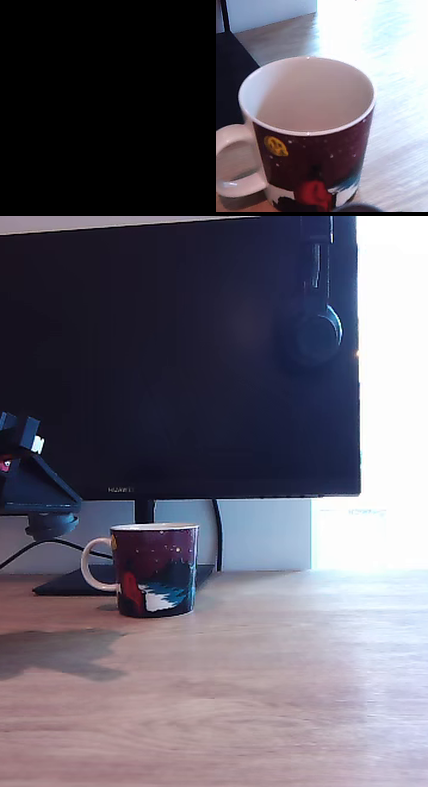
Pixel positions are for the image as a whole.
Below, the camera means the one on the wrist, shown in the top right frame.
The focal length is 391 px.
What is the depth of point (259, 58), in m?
0.421
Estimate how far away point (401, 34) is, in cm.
47.2
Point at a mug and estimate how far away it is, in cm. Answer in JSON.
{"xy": [307, 140], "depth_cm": 20.6}
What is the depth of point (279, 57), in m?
0.423
